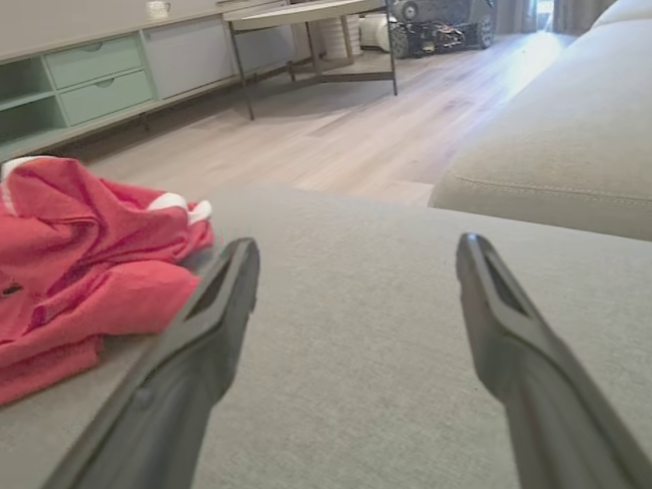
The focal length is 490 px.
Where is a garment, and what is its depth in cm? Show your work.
Location: (50, 248)
Opposite edges: (12, 160), (96, 362)
Span in pixels = √((96 − 12)² + (362 − 160)²) = 219 px
Physical span ≈ 15.1 cm
Distance from the camera = focal length × physical span ÷ span in pixels = 490 × 15.1 ÷ 219 = 33.8 cm
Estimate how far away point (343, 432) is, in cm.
24.6
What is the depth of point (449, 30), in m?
3.222
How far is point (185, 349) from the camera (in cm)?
7.9
